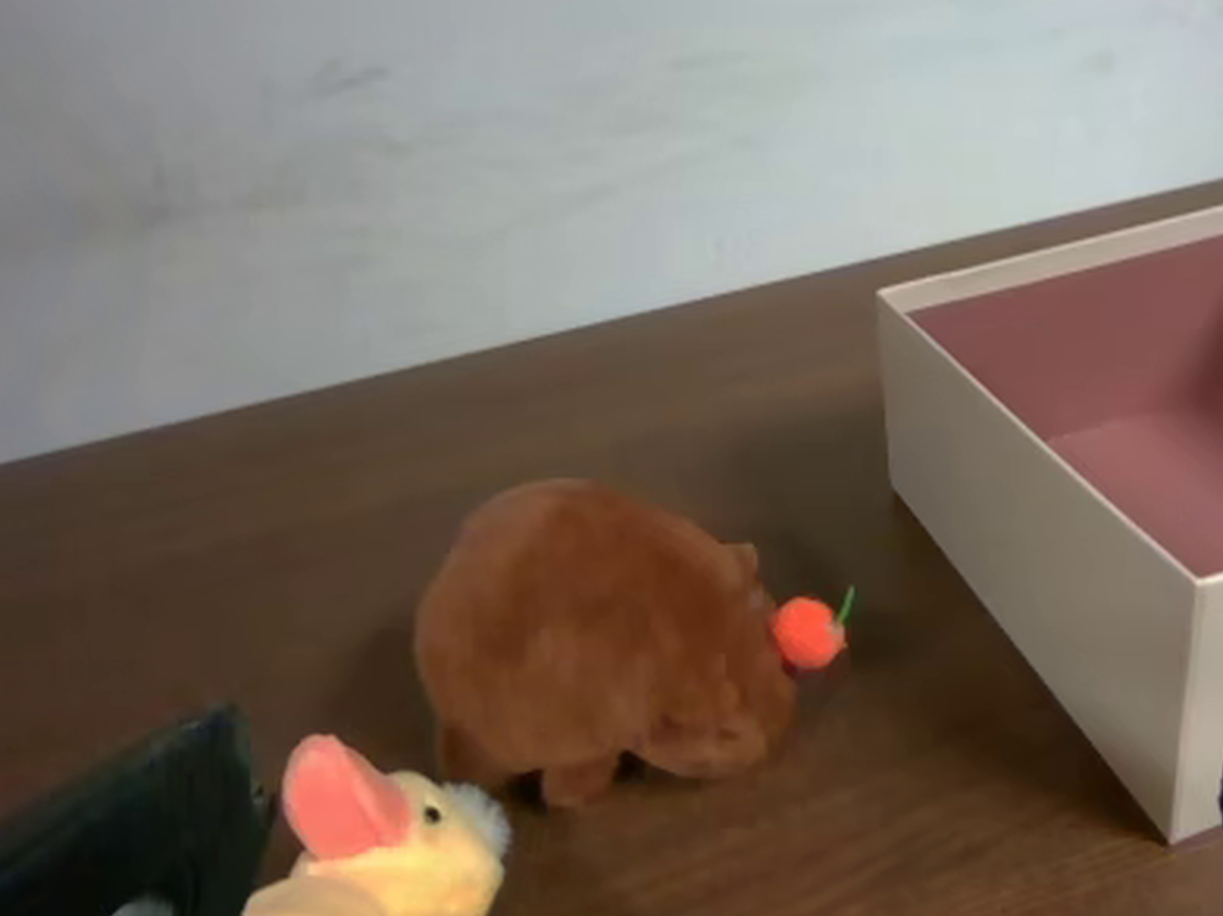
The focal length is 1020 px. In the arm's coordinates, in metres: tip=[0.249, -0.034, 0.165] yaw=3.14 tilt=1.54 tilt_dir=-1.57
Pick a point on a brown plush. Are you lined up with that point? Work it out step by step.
Brown plush: pixel (595, 614)
Going straight down, the gripper lands: below the picture
Offset right in the picture ≈ -0.057 m
Offset up in the picture ≈ 0.153 m
Picture right, in the arm's axes = (cos(yaw), sin(yaw)) = (cos(3.14), sin(3.14)) = (-1.000, 0.002)
Picture up, in the arm's axes = (-sin(yaw), cos(yaw)) = (-0.002, -1.000)
Move = offset right × picture right + offset up × picture up = -0.057 × (-1.000, 0.002) + 0.153 × (-0.002, -1.000) = (0.057, -0.153) m
Target = tip + move = (0.249, -0.034) + (0.057, -0.153) = (0.306, -0.187) m
Length of the move = √(0.057² + (-0.153)²) = 0.163 m
Lined up (within 0.02 m)? 0.163 ≥ 0.02, so no
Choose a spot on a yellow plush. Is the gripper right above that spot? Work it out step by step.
Yellow plush: pixel (386, 892)
Going straight down, the gripper lands: below the picture
Offset right in the picture ≈ -0.104 m
Offset up in the picture ≈ 0.087 m
Picture right, in the arm's axes = (cos(yaw), sin(yaw)) = (cos(3.14), sin(3.14)) = (-1.000, 0.002)
Picture up, in the arm's axes = (-sin(yaw), cos(yaw)) = (-0.002, -1.000)
Move = offset right × picture right + offset up × picture up = -0.104 × (-1.000, 0.002) + 0.087 × (-0.002, -1.000) = (0.104, -0.087) m
Target = tip + move = (0.249, -0.034) + (0.104, -0.087) = (0.353, -0.121) m
Length of the move = √(0.104² + (-0.087)²) = 0.136 m
Lined up (within 0.02 m)? 0.136 ≥ 0.02, so no
